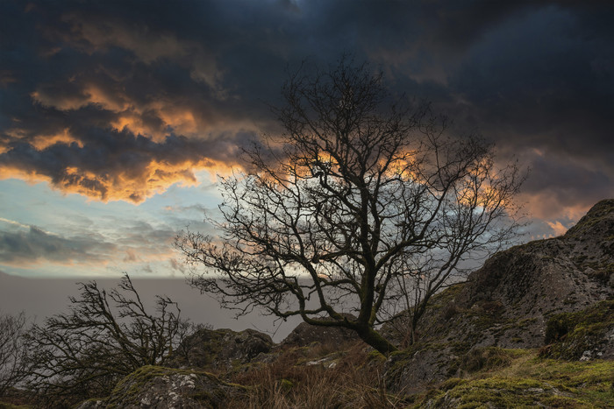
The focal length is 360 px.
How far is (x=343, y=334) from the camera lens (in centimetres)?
2383

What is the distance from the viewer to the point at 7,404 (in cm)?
2333

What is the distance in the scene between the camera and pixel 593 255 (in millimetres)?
8609

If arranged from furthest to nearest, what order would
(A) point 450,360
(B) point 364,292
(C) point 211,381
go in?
(B) point 364,292, (A) point 450,360, (C) point 211,381

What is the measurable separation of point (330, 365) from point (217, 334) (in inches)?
582

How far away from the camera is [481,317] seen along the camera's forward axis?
8539 millimetres

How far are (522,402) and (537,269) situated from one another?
749cm

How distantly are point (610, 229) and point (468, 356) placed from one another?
5.60m

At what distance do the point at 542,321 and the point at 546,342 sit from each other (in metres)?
1.70

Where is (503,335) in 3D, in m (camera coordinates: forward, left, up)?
(7.43, -4.06, -2.71)

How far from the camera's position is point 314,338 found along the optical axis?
2411 cm

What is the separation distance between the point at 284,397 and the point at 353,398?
1114 mm

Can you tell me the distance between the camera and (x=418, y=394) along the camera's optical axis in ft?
13.5

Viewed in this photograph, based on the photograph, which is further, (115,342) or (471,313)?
(115,342)

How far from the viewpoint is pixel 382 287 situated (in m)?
12.6

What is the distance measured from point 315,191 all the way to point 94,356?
12.0 metres

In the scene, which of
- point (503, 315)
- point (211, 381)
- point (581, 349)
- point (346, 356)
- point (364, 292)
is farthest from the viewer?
point (346, 356)

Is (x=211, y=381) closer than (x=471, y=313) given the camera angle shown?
Yes

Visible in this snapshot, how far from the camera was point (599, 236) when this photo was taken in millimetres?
8914

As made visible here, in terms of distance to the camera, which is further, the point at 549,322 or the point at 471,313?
the point at 471,313

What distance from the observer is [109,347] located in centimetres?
1548

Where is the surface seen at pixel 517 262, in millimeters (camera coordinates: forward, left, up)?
(9586, -5593, -1541)

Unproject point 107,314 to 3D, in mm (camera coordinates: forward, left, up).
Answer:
(15906, 8816, -4883)
